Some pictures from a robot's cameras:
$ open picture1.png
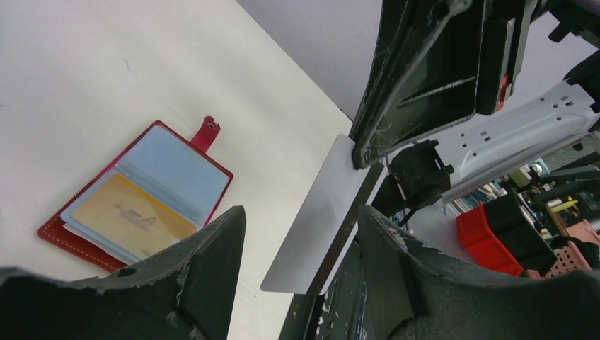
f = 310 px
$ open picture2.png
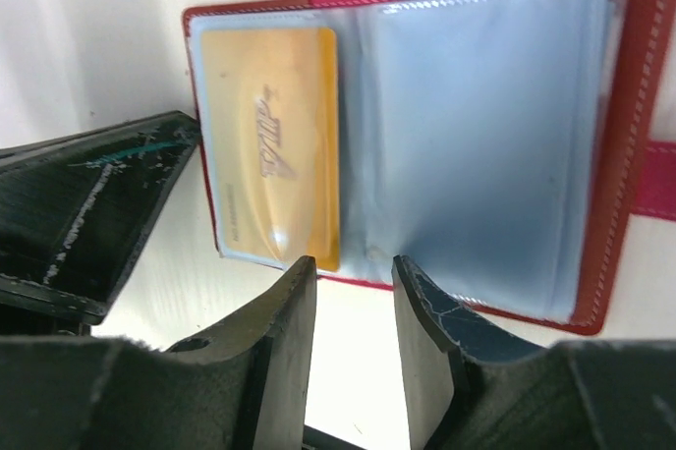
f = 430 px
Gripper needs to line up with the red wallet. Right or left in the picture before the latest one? left
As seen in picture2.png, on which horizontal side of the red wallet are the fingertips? left
